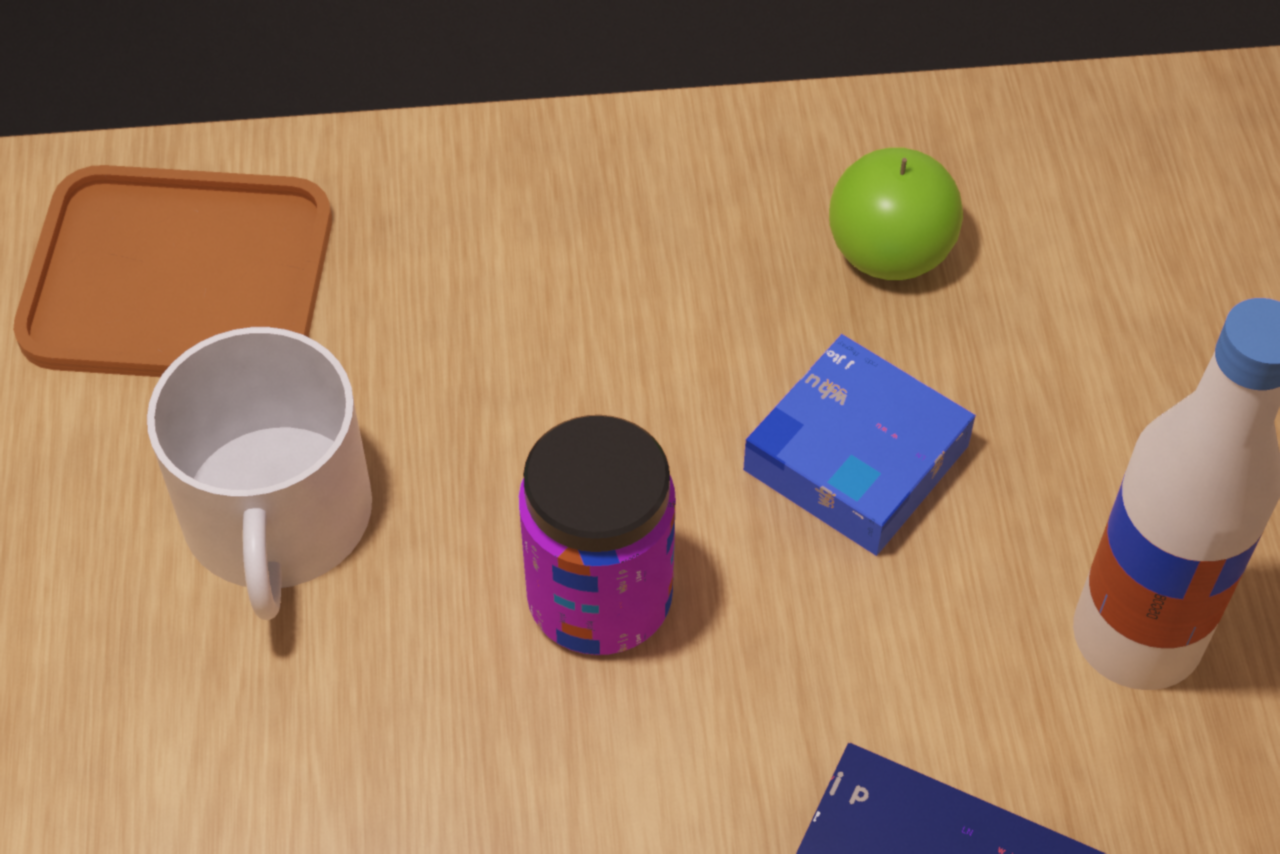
1. Say the depth of point (520,455). I need it in inches.
39.5 inches.
2. What's the z-distance of the bottle @ (1188,513) from the camera? I need it in inches.
32.2 inches.
3. Tell me how far into the scene the box @ (858,443) sits, measured from the camera. I need it in inches.
38.3 inches.
4. Compute the depth of the mug @ (257,439) in camera coordinates. I need it in inches.
39.5 inches.
